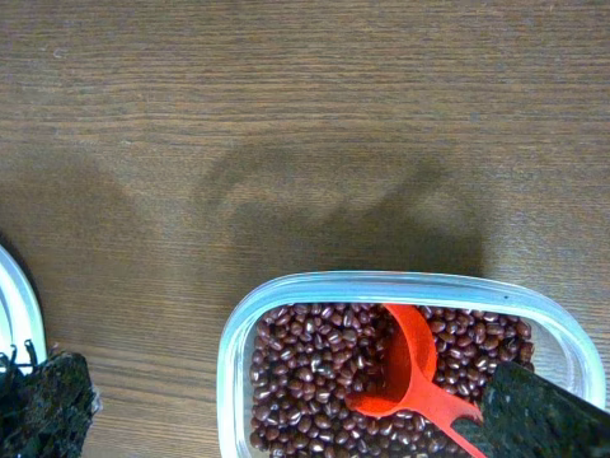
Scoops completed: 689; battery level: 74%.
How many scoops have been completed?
689 scoops have been completed.
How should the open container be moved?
Keep it level to avoid spills.
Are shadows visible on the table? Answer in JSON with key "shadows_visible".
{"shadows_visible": true}
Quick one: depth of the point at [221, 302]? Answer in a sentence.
I'd say 258 mm.
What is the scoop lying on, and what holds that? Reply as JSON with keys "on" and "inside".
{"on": "dark red beans", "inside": "clear plastic container"}
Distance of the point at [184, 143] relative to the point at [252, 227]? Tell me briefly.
Approximately 65 mm.
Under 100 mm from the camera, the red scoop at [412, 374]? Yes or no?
No
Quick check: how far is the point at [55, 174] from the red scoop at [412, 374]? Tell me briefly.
Close to 242 mm.
